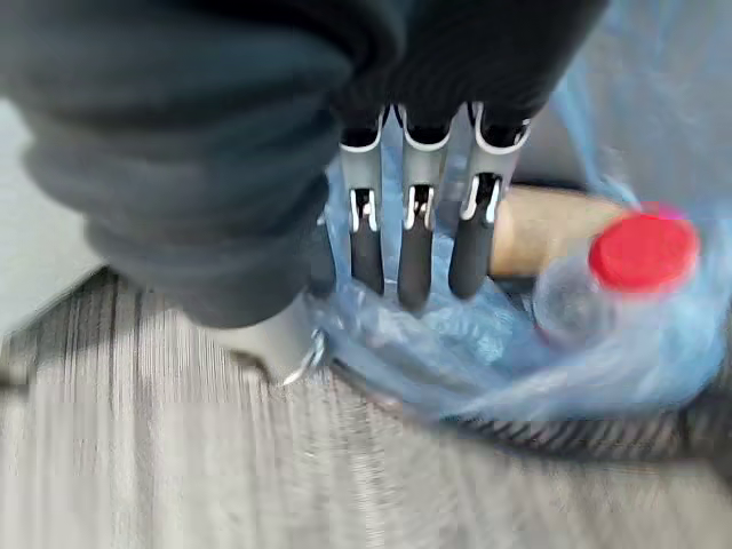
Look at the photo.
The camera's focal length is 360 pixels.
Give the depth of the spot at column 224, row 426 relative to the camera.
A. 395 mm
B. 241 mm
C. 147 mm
A.
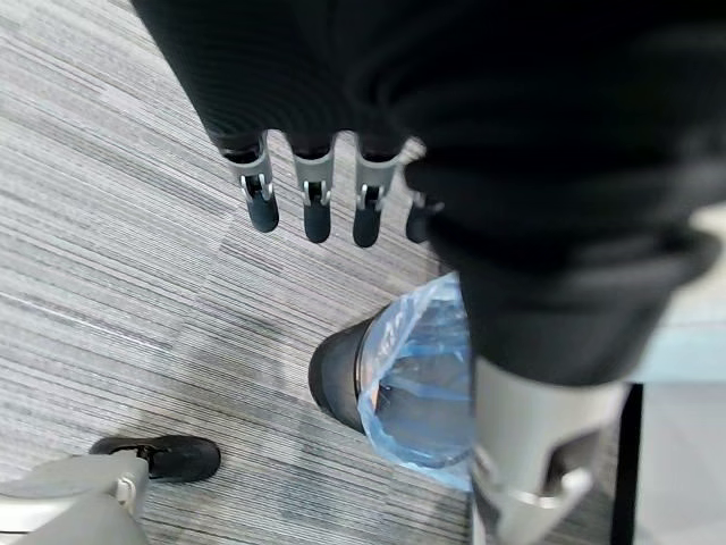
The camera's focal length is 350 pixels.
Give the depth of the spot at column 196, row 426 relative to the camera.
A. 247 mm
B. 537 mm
B.
